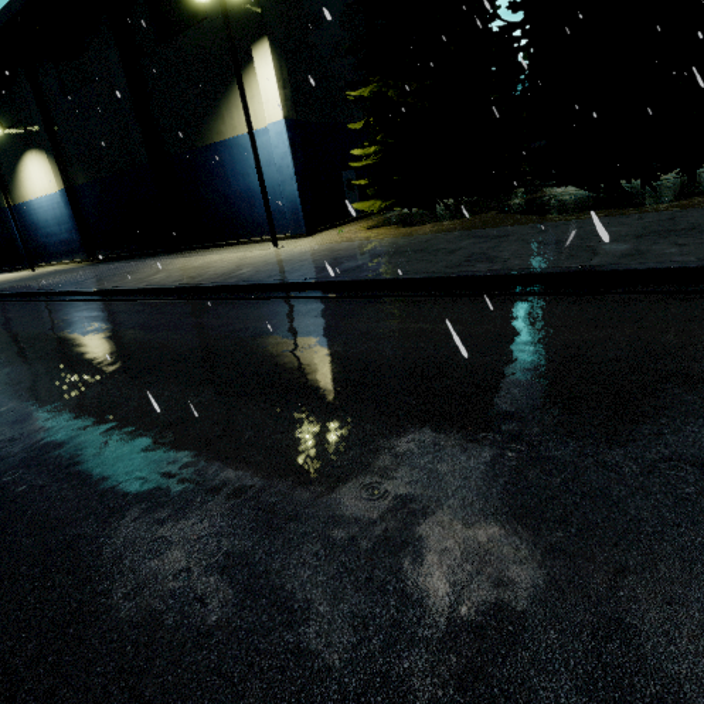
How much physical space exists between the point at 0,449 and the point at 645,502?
6.47 m

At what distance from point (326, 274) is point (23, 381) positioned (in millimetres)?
6341

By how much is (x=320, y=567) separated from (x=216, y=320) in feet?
23.6

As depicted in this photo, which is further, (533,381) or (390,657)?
(533,381)

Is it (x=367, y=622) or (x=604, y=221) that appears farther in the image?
(x=604, y=221)

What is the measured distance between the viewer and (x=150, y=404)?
585 cm

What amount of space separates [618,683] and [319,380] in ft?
13.1

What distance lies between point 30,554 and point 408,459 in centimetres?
304

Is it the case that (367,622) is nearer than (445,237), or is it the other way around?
(367,622)

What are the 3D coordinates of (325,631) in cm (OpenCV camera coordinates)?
(-15, 149, 259)

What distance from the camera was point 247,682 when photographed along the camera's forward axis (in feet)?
7.88

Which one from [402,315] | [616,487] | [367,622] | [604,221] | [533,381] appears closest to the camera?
[367,622]

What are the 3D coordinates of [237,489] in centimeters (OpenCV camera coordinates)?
(-97, 114, 388)

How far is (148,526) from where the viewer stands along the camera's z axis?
3629 millimetres

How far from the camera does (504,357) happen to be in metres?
5.37

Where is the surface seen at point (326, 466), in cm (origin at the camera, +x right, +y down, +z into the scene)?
(-22, 96, 397)

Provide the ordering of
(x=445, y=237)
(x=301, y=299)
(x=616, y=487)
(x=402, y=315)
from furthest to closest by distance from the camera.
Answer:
(x=445, y=237)
(x=301, y=299)
(x=402, y=315)
(x=616, y=487)

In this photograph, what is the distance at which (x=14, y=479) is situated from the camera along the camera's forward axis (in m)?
4.64

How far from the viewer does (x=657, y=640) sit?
2287 millimetres

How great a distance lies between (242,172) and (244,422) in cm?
1997

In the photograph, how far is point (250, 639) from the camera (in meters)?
2.61

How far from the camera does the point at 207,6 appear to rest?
19.1 meters

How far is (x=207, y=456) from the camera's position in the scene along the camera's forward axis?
4.44 metres
